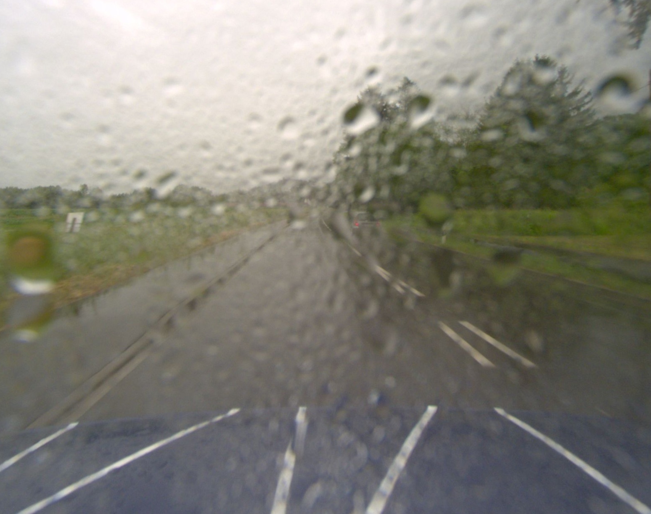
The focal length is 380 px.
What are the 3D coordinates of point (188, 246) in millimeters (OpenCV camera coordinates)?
(-5217, -410, 14203)

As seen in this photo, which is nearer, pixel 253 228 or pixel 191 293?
pixel 191 293

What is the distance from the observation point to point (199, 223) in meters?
18.4

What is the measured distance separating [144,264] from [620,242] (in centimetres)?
2137

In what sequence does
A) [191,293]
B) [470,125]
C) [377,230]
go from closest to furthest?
[191,293], [377,230], [470,125]

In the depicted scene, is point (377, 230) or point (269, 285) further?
point (377, 230)

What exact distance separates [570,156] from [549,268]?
46000mm

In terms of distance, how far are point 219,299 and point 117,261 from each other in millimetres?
4465

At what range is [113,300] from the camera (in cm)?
676

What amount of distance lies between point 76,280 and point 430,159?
4501 cm

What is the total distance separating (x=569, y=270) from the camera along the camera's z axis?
949 centimetres

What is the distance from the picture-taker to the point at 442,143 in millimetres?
46622

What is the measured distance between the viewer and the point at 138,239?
12777 millimetres

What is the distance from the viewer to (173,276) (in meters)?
9.03

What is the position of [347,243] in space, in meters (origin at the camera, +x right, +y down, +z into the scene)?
(0.93, -0.67, 17.68)

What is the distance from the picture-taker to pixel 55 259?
763 centimetres

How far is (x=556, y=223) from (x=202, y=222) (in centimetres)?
2178

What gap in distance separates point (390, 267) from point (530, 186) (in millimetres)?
46918

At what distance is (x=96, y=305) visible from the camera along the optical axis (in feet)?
21.1

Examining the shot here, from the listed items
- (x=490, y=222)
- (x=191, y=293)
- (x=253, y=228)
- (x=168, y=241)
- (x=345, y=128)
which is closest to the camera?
(x=191, y=293)

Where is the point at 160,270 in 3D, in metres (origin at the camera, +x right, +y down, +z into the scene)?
(-4.37, 0.33, 9.89)

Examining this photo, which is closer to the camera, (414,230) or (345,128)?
(414,230)

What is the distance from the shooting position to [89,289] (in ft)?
23.3
